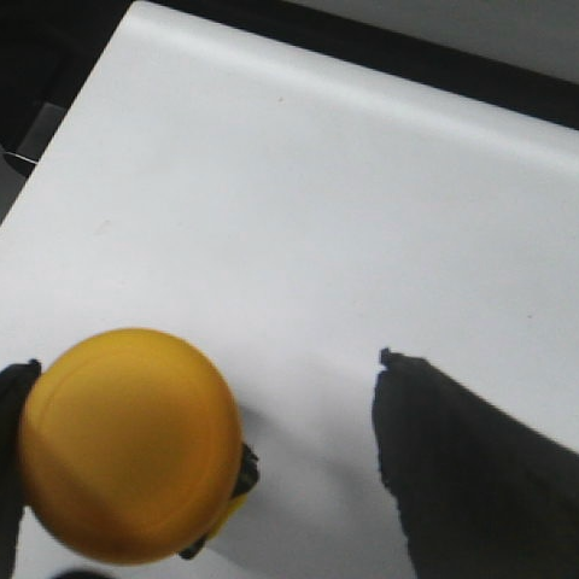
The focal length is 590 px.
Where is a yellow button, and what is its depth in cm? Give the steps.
Pixel: (129, 437)
Edge pixels: (19, 446), (240, 446)
Size in pixels = 240 - 19 = 221 px
True size: about 3.7 cm
Distance from the camera = focal length * true size / size in pixels = 590 * 3.7 / 221 = 9.9 cm
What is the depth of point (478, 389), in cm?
16.9
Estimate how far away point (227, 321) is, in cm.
18.2
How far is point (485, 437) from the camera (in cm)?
8.3
